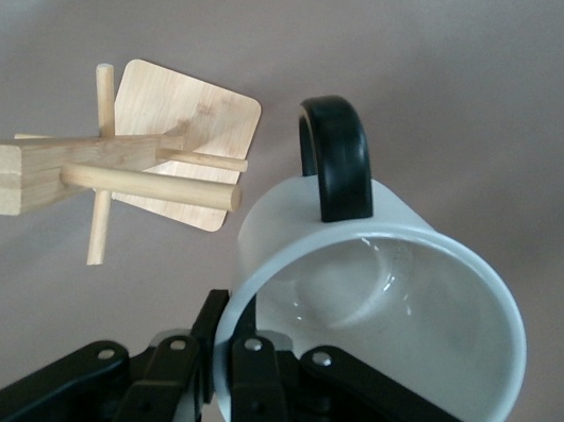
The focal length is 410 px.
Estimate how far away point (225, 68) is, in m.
0.47
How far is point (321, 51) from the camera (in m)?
0.47
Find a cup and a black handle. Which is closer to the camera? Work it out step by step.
Cup: at (342, 267), depth ≈ 20.5 cm
Black handle: at (334, 155), depth ≈ 12.1 cm
Depths: 12.1 < 20.5
Answer: black handle
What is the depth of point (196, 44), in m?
0.47
